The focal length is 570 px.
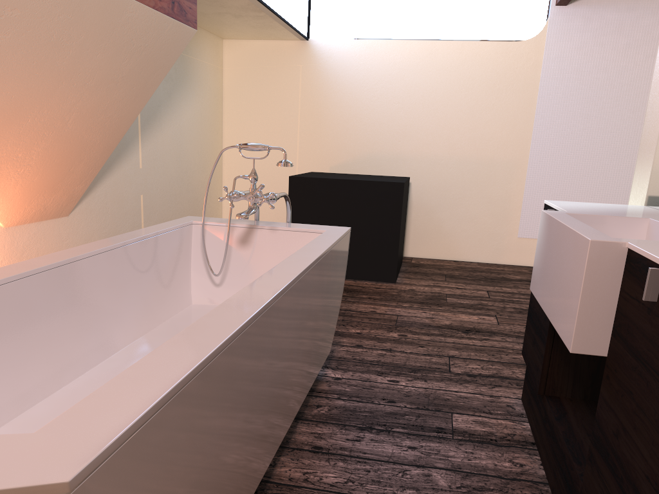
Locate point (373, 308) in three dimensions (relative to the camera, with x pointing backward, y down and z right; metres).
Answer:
(-3.67, 0.25, 0.28)

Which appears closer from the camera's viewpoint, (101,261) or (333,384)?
(101,261)

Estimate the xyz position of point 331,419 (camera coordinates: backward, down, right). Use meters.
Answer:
(-2.19, 0.57, 0.01)

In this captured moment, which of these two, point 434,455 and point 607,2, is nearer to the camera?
point 434,455

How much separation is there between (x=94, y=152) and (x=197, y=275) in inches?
37.6

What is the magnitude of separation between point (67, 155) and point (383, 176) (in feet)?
8.87

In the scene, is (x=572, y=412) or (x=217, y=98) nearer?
(x=572, y=412)

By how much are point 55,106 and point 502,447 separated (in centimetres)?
224

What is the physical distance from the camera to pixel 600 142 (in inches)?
192

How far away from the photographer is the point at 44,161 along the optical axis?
2.64 metres

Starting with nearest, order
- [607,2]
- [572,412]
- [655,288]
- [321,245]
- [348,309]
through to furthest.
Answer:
[655,288]
[572,412]
[321,245]
[348,309]
[607,2]

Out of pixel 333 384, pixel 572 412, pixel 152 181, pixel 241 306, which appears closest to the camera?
pixel 241 306

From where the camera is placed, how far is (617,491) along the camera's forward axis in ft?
3.83

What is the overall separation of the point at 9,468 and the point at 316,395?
1.78m

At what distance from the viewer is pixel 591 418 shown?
6.04 ft

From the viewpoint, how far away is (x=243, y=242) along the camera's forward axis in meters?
2.58

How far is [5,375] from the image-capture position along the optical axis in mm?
1488

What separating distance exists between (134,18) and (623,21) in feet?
13.3

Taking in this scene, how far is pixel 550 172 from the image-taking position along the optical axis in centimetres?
501

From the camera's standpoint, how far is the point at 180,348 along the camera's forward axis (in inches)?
40.8

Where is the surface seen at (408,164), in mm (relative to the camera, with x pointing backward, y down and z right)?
(-5222, -966, 722)

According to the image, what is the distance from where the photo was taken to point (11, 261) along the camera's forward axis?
9.40 feet

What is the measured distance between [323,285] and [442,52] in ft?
12.0
